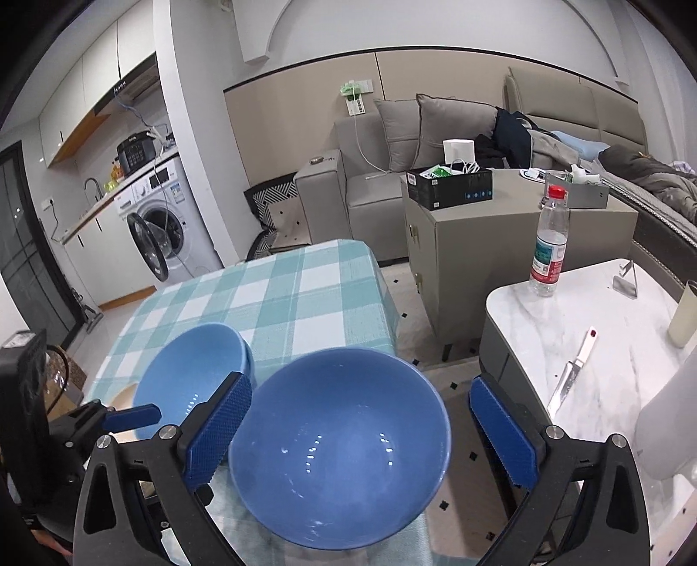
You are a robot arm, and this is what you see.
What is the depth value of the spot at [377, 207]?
Around 107.2cm
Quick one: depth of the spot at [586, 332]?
Around 37.0cm
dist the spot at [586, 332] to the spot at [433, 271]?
Around 38.2cm
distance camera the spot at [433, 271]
Around 62.4cm
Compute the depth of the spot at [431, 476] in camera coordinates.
Around 14.6cm
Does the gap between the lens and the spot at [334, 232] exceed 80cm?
Yep
